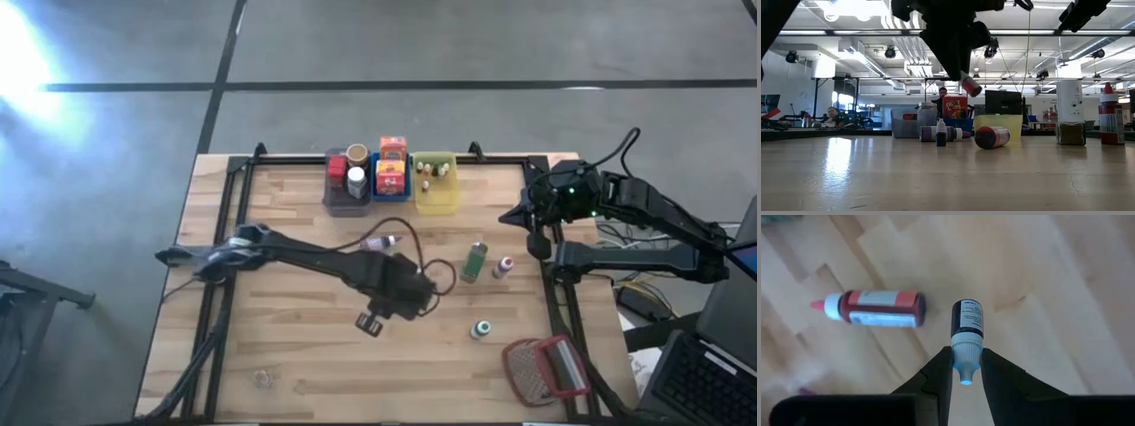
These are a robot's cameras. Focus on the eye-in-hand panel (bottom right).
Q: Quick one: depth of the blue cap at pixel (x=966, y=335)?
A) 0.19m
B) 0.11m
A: B)
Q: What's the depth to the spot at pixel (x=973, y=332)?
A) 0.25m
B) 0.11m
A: B)
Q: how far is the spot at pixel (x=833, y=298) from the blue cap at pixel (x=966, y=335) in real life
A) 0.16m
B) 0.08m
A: A)
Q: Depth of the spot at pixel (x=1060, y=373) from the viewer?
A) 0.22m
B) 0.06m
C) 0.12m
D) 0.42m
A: A)
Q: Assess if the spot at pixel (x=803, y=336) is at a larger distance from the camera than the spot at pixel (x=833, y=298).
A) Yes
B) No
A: A)
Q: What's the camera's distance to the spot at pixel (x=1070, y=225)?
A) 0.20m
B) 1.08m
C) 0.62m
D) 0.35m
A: A)
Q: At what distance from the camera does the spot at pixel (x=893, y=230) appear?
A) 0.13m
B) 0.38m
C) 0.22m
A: C)
